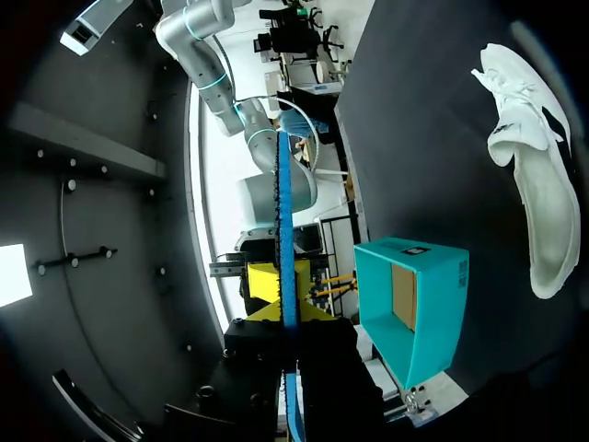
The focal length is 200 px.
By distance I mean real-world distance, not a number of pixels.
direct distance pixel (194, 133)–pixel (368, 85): 324.3 centimetres
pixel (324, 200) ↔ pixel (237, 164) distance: 156.0 centimetres
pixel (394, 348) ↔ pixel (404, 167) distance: 50.4 centimetres
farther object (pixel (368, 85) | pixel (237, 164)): pixel (237, 164)
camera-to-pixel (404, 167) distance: 44.2 centimetres
